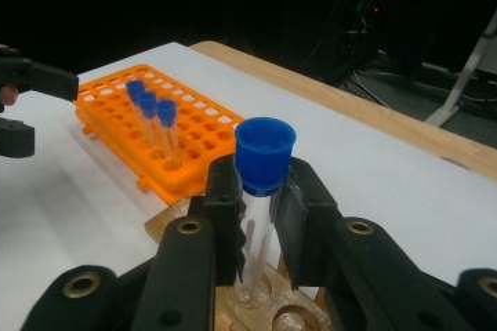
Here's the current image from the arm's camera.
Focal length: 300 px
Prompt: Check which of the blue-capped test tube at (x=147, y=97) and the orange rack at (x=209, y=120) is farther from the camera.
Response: Looks like the orange rack.

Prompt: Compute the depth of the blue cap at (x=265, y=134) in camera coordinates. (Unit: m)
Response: About 0.072 m.

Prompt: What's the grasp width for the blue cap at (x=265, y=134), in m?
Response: About 0.013 m.

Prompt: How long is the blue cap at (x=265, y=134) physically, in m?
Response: around 0.019 m

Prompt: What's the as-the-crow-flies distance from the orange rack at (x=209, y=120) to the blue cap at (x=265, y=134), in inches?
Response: They're about 10.7 in apart.

